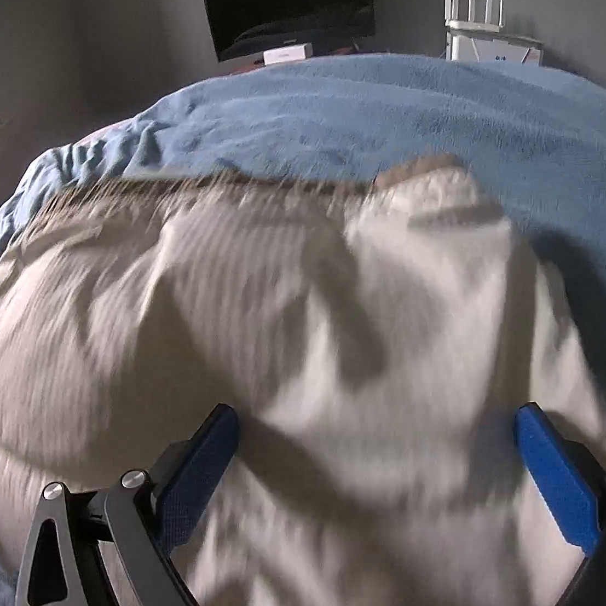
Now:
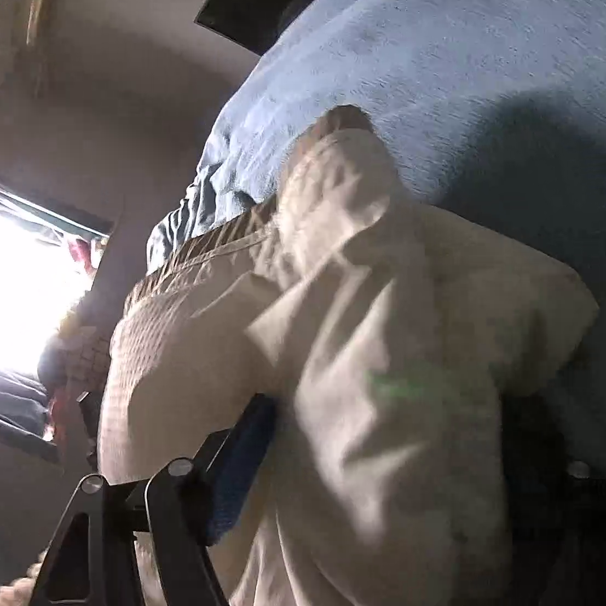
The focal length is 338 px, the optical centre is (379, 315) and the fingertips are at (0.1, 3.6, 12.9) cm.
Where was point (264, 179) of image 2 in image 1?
[272, 161]
